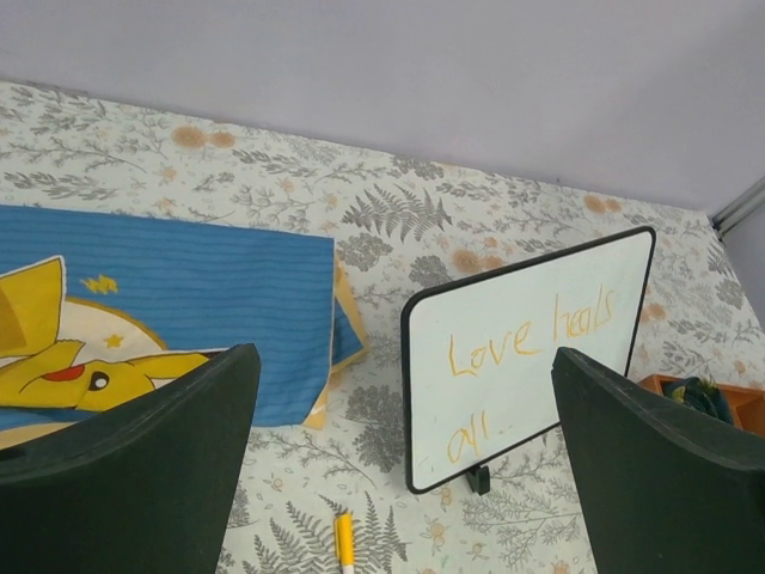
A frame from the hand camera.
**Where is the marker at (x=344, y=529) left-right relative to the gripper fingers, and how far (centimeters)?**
6.1 cm left

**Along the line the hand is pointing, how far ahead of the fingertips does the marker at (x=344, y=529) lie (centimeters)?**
4.9 cm

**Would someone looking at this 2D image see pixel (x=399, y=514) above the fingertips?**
no

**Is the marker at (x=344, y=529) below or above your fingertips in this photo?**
below

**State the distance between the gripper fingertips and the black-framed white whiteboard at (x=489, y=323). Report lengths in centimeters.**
29.3 cm

